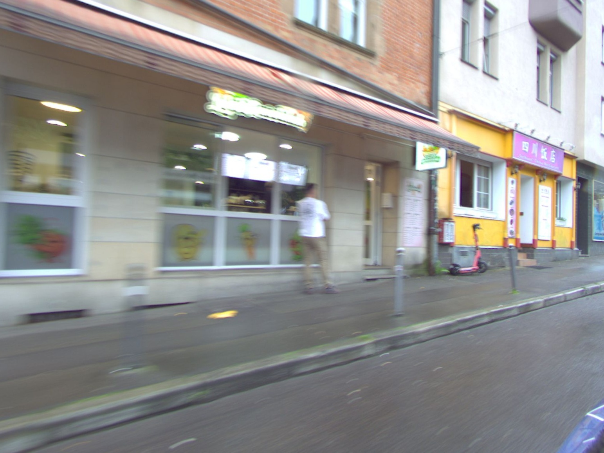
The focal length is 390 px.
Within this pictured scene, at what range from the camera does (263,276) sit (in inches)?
253

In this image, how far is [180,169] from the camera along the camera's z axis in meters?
15.1

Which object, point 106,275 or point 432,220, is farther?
point 432,220

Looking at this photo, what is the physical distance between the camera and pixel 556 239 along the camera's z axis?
1341cm

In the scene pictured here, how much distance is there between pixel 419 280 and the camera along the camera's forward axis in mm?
8316

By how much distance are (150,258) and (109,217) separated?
78cm

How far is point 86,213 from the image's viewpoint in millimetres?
5040

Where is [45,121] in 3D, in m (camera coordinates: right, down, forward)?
(-4.79, -1.90, 7.07)

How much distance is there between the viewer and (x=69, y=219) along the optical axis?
4.99 m

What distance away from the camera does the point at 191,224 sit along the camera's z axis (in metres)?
6.03

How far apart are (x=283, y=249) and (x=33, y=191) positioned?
392 cm

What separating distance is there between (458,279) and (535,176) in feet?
20.4

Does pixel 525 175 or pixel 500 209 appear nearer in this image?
pixel 500 209

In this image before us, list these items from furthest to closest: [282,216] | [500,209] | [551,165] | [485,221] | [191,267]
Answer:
[551,165], [500,209], [485,221], [282,216], [191,267]

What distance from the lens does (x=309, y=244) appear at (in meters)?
6.69

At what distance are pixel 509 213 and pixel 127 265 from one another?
10.4m

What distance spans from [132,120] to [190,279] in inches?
90.3

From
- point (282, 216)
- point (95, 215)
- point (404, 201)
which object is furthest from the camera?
point (404, 201)

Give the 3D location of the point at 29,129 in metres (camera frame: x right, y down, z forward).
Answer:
(-5.46, -1.88, 7.57)

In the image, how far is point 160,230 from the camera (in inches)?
226

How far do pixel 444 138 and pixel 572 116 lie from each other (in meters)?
10.4

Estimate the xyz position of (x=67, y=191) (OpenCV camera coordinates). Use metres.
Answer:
(-3.06, -0.44, 4.96)
